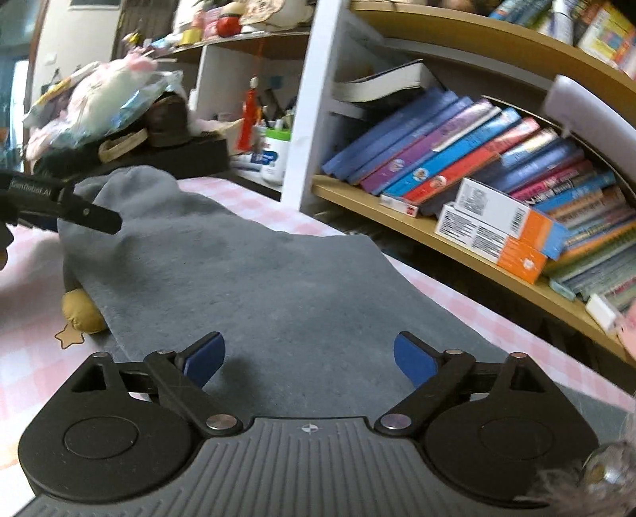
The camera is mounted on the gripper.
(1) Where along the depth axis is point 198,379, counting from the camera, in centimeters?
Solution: about 9 cm
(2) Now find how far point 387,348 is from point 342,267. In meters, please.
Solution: about 0.08 m
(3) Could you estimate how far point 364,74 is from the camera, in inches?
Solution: about 18 in
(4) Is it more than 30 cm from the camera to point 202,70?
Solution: yes
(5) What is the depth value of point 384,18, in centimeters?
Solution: about 30 cm
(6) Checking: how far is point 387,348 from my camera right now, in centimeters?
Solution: about 18 cm
